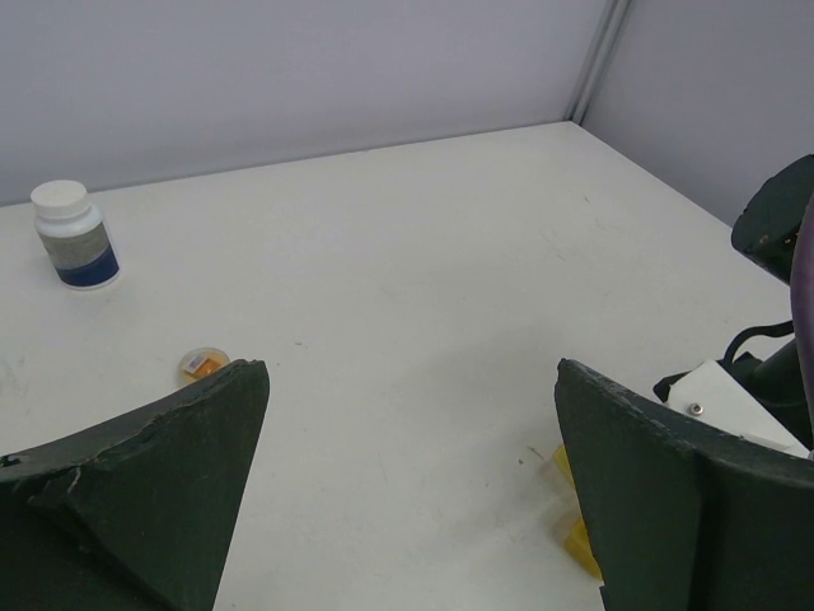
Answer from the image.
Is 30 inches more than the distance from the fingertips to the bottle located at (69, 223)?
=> Yes
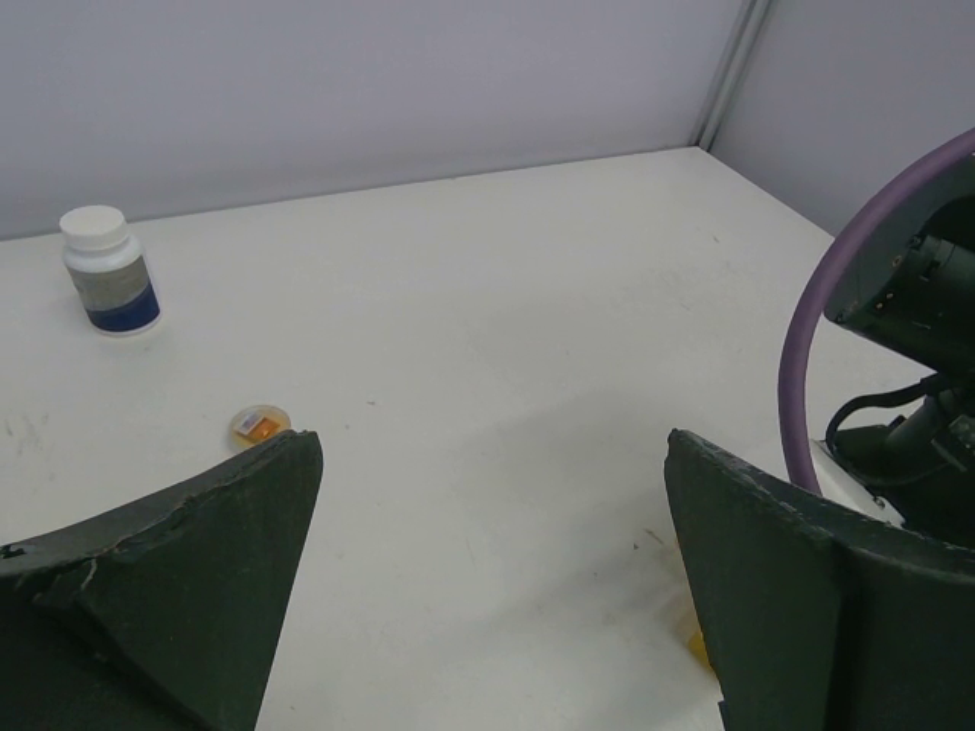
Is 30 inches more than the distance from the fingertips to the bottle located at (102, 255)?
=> Yes
